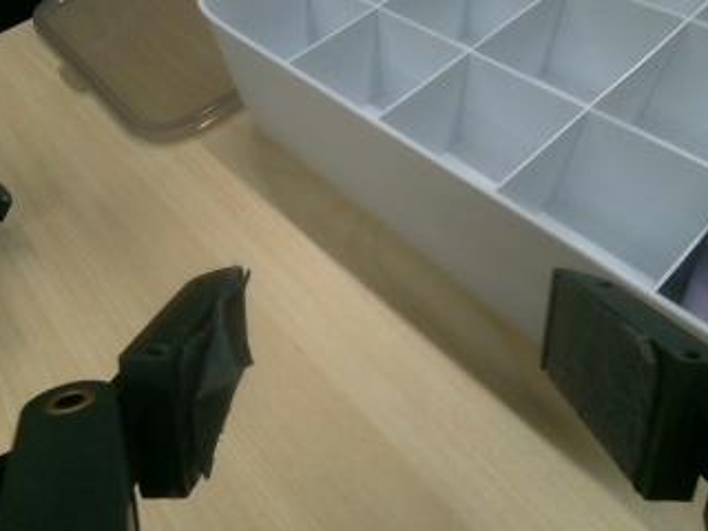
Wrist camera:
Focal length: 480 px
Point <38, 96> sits 335 mm from the camera.
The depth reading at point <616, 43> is 250 mm.
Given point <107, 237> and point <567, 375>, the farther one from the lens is point <107, 237>.
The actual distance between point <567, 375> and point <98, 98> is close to 340 mm.
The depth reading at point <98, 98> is 321 mm.
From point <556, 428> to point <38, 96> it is 381 mm.
